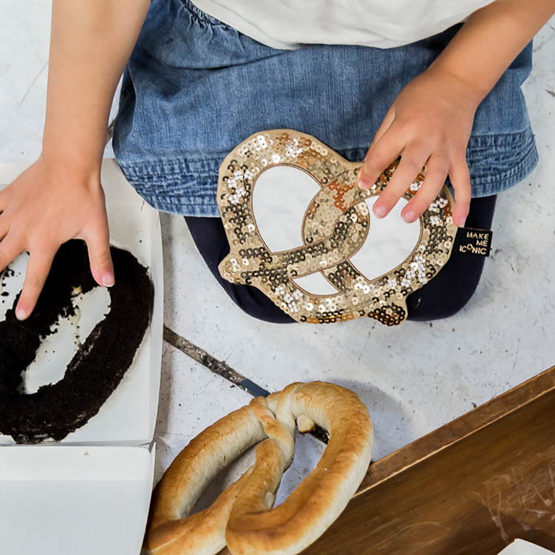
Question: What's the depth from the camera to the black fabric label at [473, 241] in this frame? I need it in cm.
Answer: That's 68.6 cm.

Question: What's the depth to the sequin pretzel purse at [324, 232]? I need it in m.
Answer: I'd estimate 0.691 m.

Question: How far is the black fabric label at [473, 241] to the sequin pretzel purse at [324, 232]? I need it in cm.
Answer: The distance is about 10.8 cm.

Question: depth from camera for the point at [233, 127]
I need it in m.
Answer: The depth is 0.689 m.

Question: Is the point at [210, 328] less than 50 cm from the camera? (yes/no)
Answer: no

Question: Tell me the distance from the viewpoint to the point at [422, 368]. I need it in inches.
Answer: The point at [422, 368] sits about 30.2 in away.

